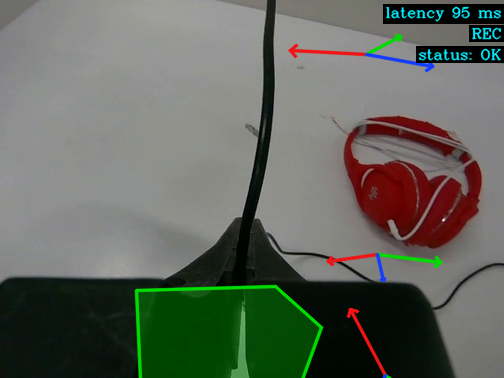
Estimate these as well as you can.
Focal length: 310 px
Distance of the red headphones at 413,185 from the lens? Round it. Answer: The camera is 13 inches from the red headphones at 413,185.
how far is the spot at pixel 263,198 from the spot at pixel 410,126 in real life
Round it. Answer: About 9 inches apart.
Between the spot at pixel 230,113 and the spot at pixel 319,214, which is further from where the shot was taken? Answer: Looks like the spot at pixel 230,113.
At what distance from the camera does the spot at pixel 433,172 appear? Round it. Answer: 17 inches, roughly.
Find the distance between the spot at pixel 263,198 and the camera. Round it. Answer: Somewhere near 16 inches.
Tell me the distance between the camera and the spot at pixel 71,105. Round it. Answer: 19 inches or so.
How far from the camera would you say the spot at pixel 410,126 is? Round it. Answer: Approximately 18 inches.
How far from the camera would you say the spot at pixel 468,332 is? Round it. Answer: The spot at pixel 468,332 sits about 13 inches away.
